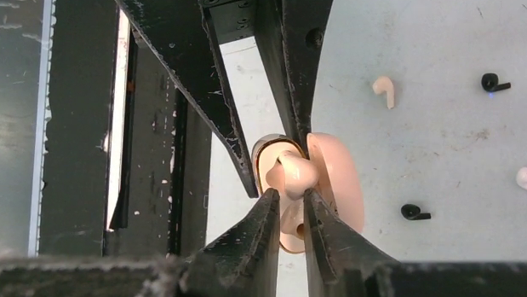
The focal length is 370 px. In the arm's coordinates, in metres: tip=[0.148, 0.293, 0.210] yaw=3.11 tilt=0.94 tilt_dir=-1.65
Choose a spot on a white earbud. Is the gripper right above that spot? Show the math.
White earbud: at (525, 176)
Where the gripper would land: (289, 195)
Error right in the picture ~ 0.238 m
Error up in the picture ~ 0.003 m
Picture right, in the arm's axes = (cos(yaw), sin(yaw)) = (cos(3.11), sin(3.11)) = (-1.000, 0.032)
Picture up, in the arm's axes = (-sin(yaw), cos(yaw)) = (-0.032, -1.000)
Move = error right * picture right + error up * picture up = 0.238 * (-1.000, 0.032) + 0.003 * (-0.032, -1.000) = (-0.238, 0.005) m
New position = tip + move = (0.148, 0.293) + (-0.238, 0.005) = (-0.090, 0.298) m
Distance to move = sqrt((-0.238)**2 + 0.005**2) = 0.238 m
Lined up (within 0.02 m)? 0.238 >= 0.02, so no
